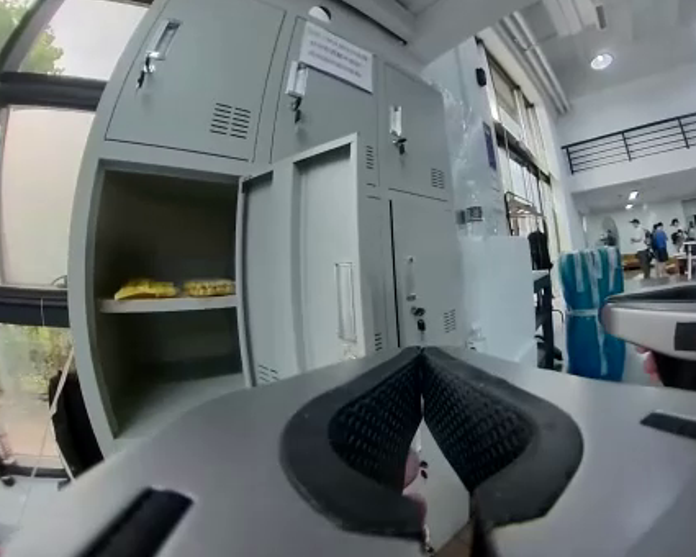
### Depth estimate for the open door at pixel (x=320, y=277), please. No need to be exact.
316 mm

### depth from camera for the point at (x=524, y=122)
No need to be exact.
3253 mm

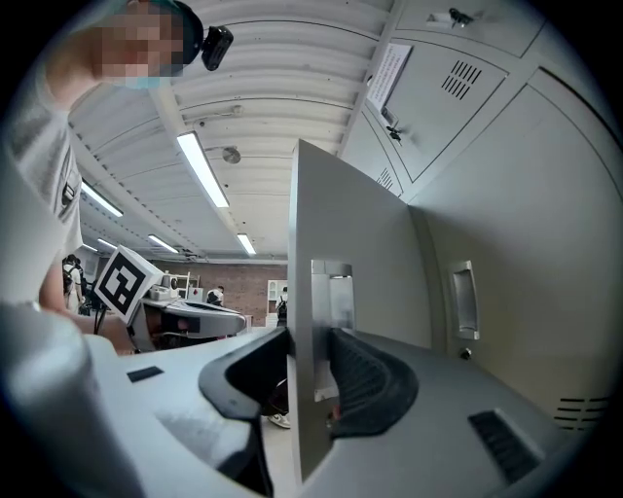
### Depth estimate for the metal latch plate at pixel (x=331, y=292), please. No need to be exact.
110 mm

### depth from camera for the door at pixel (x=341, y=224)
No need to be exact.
130 mm

